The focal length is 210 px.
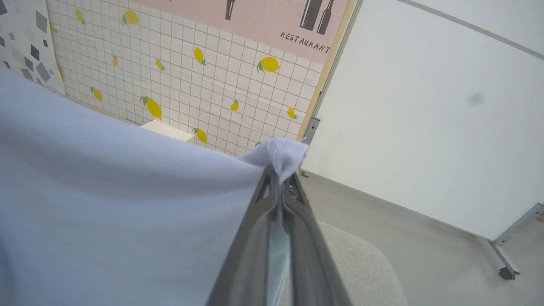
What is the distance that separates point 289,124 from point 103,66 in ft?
2.957

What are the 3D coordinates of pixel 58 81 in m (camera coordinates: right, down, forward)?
(-1.137, -0.377, 1.060)

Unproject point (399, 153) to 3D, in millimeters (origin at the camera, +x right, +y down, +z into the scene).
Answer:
(577, 4, 947)

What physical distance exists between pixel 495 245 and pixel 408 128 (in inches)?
32.49

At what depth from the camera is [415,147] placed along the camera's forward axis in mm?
920

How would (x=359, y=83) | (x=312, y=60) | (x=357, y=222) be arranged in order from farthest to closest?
(x=357, y=222) → (x=359, y=83) → (x=312, y=60)

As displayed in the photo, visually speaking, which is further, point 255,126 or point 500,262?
point 500,262

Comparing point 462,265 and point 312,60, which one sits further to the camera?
point 462,265

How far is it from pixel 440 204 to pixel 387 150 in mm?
397

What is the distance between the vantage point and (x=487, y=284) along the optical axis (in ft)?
3.029

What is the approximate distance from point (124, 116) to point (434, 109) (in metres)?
1.421

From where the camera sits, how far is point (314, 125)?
0.961 metres

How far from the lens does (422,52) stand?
2.489 feet

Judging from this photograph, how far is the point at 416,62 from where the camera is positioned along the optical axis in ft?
2.547

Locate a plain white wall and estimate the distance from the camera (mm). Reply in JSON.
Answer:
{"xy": [424, 106], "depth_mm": 838}

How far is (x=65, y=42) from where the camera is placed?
36.81 inches

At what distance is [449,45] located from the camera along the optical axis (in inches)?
28.62

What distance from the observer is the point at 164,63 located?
0.857 meters
